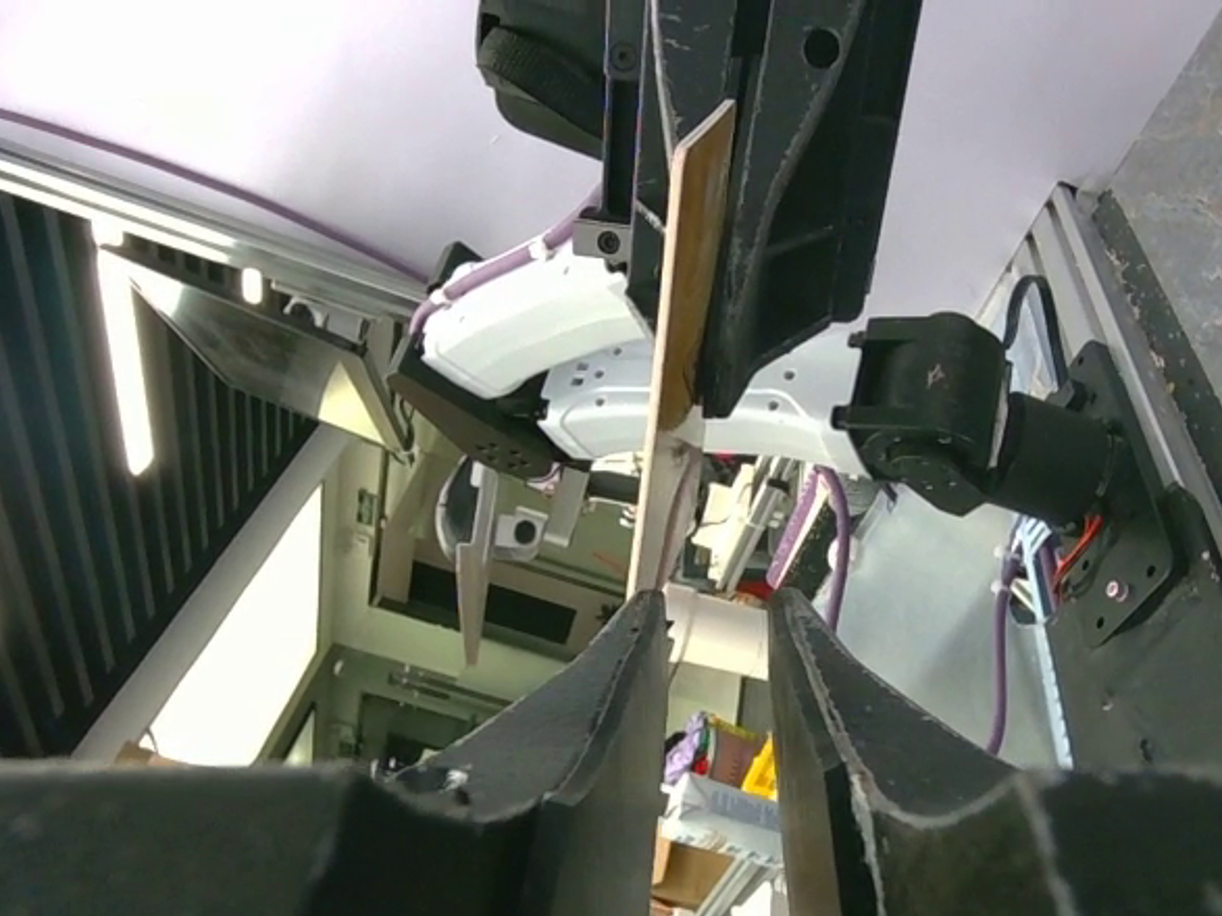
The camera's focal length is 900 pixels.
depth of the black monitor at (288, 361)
790 millimeters
